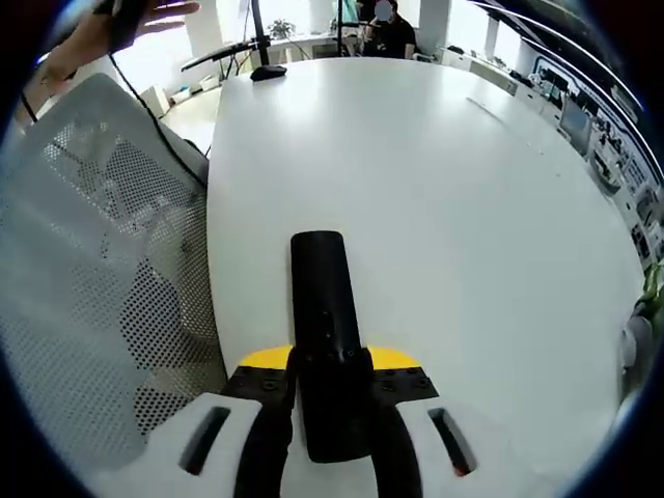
What's the z-distance of pixel (327, 338) from the camera? In centimetres, please. Answer: Approximately 11.6 cm.
I want to know how far pixel (168, 104) is from pixel (319, 174). In centimetres, please. Answer: approx 492.4 cm
Determine the distance from pixel (327, 338) to pixel (246, 346). In centimetres, please. Answer: Around 5.9 cm.
Relative to pixel (246, 346), how far back does pixel (319, 174) sit? In centimetres, please. Answer: Looks like 7.9 cm.
Please report the distance between the lens and pixel (177, 305). In centimetres, please. Answer: 13.6 cm, roughly.
Camera-to-pixel (322, 276) range? In centimetres, please. Answer: Pixel (322, 276) sits about 13.4 cm away.
For this image, determine the depth of pixel (495, 230). In centimetres, please. Answer: Around 16.8 cm.
How far does the camera sit from pixel (168, 104)? In centimetres, please. Answer: 270.4 cm from the camera.
